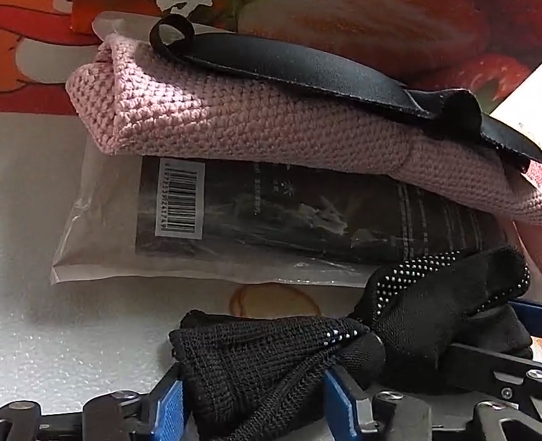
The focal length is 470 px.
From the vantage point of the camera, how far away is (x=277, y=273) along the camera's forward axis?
0.197m

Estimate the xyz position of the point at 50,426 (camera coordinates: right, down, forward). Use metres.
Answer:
(-0.048, 0.044, 0.087)

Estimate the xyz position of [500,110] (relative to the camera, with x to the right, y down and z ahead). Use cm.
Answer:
(21.4, -10.7, 39.2)

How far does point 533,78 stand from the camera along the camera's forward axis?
0.492 metres

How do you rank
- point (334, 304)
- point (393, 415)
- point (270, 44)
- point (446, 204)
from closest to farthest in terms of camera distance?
point (393, 415), point (270, 44), point (334, 304), point (446, 204)

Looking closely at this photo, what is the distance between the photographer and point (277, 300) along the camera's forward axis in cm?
20.0

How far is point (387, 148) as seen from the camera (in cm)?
20.0

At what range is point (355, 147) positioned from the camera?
19.2 cm

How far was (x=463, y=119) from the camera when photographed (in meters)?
0.207

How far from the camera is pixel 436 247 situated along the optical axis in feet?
0.736

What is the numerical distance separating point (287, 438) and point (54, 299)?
10.5cm

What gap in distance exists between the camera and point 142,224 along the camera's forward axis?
171 millimetres

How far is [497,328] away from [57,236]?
0.205m

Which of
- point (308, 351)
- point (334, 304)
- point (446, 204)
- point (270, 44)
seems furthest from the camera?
point (446, 204)

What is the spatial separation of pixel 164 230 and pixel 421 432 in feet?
0.396

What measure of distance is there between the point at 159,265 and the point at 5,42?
161 mm

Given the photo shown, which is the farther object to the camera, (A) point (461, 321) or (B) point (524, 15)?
(B) point (524, 15)

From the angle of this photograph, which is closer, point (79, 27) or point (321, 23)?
point (79, 27)

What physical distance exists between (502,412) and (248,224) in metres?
0.123

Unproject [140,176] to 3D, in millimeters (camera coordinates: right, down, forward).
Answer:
(-50, -17, 174)

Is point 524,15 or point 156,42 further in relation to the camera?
point 524,15

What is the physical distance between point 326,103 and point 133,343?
12.0 cm

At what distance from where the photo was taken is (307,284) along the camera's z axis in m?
0.209
